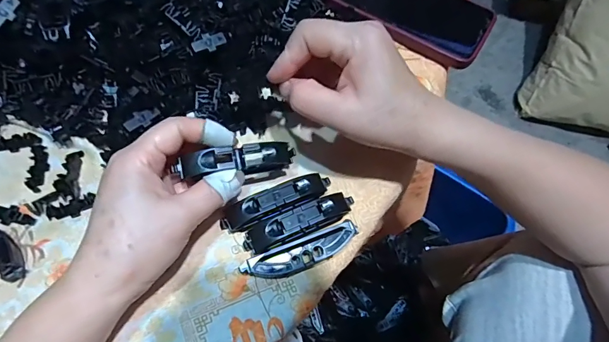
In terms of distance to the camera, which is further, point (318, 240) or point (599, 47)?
point (599, 47)

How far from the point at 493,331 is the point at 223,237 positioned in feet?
0.816

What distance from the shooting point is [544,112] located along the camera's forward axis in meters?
1.248

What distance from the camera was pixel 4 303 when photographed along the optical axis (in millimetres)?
251

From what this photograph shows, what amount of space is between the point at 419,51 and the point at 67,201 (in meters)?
0.306

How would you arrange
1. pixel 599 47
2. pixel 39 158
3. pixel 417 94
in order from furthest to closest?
pixel 599 47, pixel 39 158, pixel 417 94

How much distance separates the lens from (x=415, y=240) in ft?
3.331

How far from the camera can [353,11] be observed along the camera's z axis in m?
0.358

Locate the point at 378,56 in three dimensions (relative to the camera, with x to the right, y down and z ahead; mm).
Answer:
(42, -65, 224)

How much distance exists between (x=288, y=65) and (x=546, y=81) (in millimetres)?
1233

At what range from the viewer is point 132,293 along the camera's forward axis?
0.683 ft

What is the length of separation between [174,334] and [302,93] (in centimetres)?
16.9

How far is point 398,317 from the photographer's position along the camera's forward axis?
88.8cm

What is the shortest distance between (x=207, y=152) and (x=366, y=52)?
11.6 cm

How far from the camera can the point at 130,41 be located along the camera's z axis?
0.302 m

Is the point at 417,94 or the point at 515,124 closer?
the point at 417,94

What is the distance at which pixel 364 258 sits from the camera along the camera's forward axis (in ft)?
3.108

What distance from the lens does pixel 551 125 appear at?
1261 millimetres

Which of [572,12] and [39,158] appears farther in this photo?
[572,12]

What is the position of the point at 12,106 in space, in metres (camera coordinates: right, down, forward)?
(-0.217, -0.048, 0.294)

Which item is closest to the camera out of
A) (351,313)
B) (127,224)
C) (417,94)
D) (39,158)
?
(127,224)

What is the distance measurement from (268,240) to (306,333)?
2.213ft

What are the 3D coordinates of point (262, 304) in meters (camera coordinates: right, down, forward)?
(-0.027, 0.087, 0.258)
